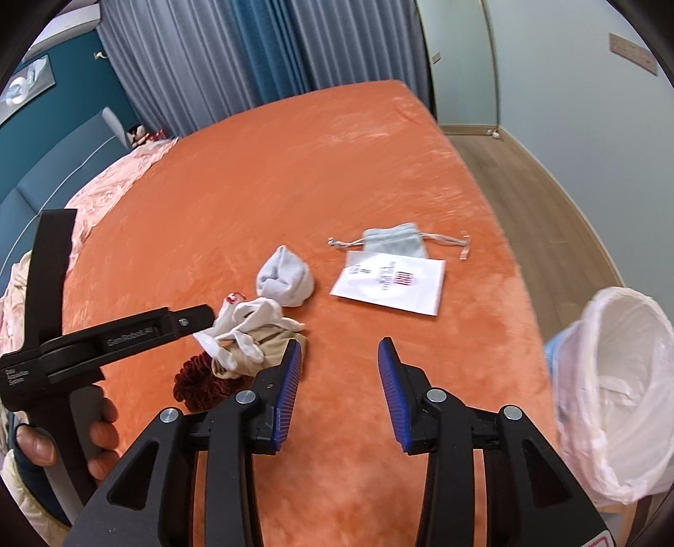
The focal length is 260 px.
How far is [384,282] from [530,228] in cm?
101.5

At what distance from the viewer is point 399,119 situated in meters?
0.588

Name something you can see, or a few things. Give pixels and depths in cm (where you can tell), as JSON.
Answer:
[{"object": "white liner", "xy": [623, 378]}, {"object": "card", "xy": [391, 286], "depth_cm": 26.8}]

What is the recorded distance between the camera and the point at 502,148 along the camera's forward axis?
130.4 centimetres

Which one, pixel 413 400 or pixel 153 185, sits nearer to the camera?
pixel 413 400

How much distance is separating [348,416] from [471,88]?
2.041 m

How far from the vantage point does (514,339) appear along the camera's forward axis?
0.708 ft

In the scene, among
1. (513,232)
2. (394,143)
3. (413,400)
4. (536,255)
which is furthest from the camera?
(513,232)

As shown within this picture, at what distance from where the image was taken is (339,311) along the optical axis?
28.2 cm

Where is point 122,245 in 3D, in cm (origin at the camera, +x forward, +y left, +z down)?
(56.3, 63.0, -11.0)

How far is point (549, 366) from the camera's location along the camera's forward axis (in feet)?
0.687

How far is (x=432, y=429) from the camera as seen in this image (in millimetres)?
68

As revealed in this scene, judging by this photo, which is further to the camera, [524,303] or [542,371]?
[524,303]

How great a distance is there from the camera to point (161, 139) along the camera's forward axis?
160.7cm

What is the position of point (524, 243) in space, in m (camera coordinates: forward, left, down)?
(0.855, -0.748, -0.160)

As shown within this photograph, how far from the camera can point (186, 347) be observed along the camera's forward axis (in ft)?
0.975

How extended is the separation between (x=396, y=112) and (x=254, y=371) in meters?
0.745

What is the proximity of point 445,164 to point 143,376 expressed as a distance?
24.08 inches
